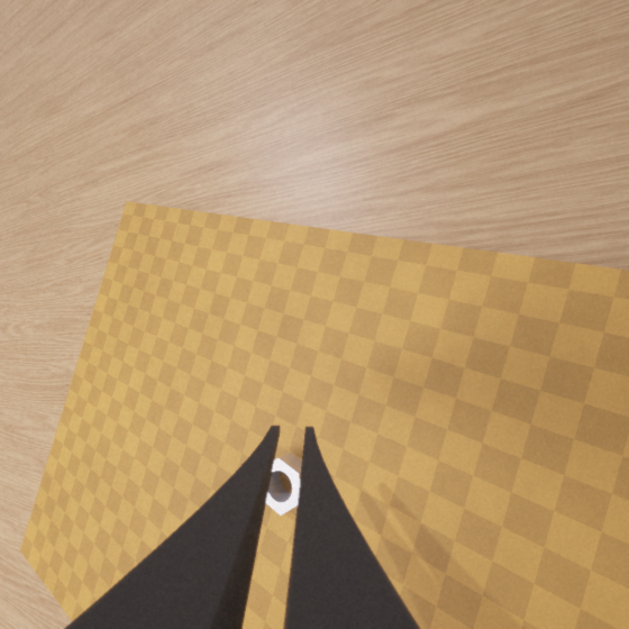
Prompt: Estimate the distance between the camera and the nut @ column 276, row 488. (in centimeters) Round it.
Response: 19 cm

Prompt: How far does the camera sit from the point at column 385, row 432 (centimeters)? Round it.
Response: 17 cm

Prompt: Going by depth from the camera, is the point at column 577, row 248 the nearer one relative to the point at column 183, row 91?
Response: Yep

Prompt: What's nearer the camera in this picture, the point at column 573, row 71 or the point at column 183, row 454?
Response: The point at column 573, row 71

Prompt: In the actual world, the point at column 183, row 454 is how far from the nut @ column 276, row 488 (centimeters)? Round it.
Response: 8 cm

Prompt: Based on this photo, what's the distance between the point at column 456, row 285 and the point at column 385, row 432 (centimeters)? Round it.
Response: 9 cm

Prompt: What is the depth value of the point at column 466, row 201 (centimeters)? Round it.
Response: 17 cm

Prompt: At what distance from the camera does the point at column 456, row 285 appear (centimeters)? Round it.
Response: 16 cm

